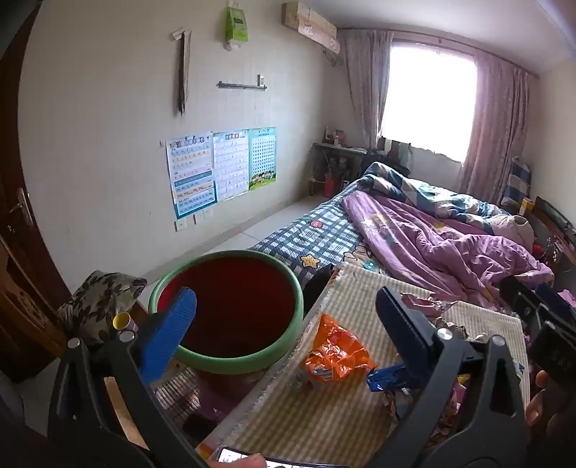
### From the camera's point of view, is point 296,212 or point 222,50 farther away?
Point 296,212

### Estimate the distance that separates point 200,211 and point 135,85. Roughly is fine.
1.1 metres

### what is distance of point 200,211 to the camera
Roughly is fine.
1.7 metres

